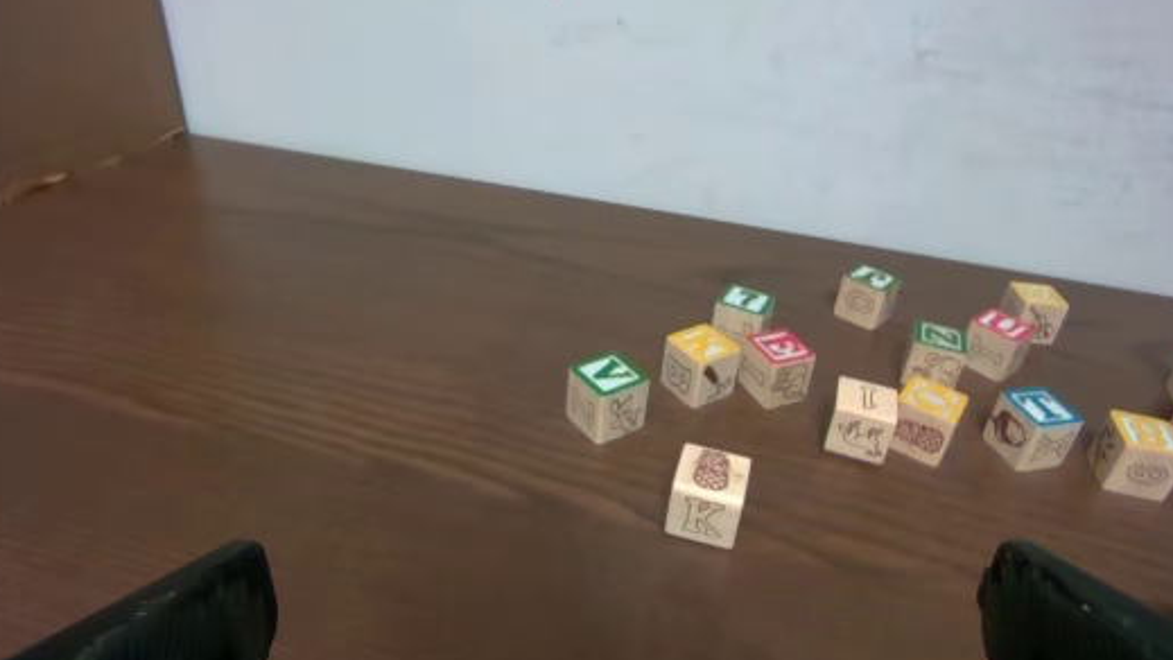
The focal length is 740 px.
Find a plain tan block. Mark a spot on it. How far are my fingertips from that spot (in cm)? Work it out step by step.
Where the fingertips would meet: at (615, 583), depth ≈ 9.5 cm
Plain tan block: at (866, 412), depth ≈ 35.9 cm
Ahead = object depth − fingertip depth = 35.9 − 9.5 = 26.4 cm
Right of the fingertips ≈ 12.0 cm
Down from the fingertips ≈ 1.0 cm
Total distance = √(ahead² + right² + down²) = √(26.4² + 12.0² + 1.0²) = 29.0 cm
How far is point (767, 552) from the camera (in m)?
0.317
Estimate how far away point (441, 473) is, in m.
0.339
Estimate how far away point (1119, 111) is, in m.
0.520
